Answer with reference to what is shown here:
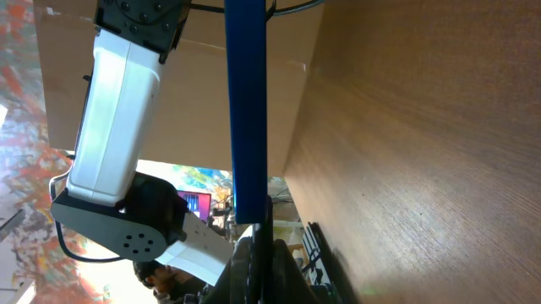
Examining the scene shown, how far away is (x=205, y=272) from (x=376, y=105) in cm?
38.2

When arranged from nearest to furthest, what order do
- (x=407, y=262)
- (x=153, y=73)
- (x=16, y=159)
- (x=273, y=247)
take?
(x=273, y=247) → (x=153, y=73) → (x=407, y=262) → (x=16, y=159)

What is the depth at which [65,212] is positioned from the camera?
28.6 centimetres

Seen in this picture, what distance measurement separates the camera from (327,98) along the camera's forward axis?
2.234 feet

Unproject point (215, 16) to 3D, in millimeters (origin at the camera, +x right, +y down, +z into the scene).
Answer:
(-146, -377, 764)

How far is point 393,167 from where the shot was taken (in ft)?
1.347

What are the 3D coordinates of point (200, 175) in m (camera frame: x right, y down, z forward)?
(-0.621, 0.223, 2.533)

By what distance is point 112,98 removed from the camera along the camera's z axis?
0.253 meters

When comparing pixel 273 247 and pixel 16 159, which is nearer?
pixel 273 247

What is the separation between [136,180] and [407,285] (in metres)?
0.376

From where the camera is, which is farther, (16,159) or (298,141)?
(16,159)

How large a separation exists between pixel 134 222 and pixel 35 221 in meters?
3.262

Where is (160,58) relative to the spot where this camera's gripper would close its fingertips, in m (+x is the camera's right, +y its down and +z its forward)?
(-0.097, -0.118, 0.152)

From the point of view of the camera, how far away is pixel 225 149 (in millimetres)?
916

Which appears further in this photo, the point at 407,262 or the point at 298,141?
the point at 298,141

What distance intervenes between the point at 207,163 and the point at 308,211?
397 millimetres

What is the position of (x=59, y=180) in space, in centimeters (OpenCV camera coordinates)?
(-22.2, 3.1, 28.9)

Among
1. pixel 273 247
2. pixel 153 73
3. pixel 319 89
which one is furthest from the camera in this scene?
pixel 319 89

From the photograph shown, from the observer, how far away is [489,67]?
0.283 m

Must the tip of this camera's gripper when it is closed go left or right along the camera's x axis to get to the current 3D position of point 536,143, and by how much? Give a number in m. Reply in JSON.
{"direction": "right", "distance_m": 0.232}

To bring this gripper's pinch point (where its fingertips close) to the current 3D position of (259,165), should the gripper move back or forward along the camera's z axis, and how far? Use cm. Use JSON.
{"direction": "back", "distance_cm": 3.9}

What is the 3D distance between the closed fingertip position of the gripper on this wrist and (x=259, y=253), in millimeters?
18

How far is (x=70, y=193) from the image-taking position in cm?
28.7

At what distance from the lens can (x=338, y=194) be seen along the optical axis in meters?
0.567

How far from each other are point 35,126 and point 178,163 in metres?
2.285

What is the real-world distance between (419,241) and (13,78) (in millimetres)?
3038

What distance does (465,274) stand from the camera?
0.923ft
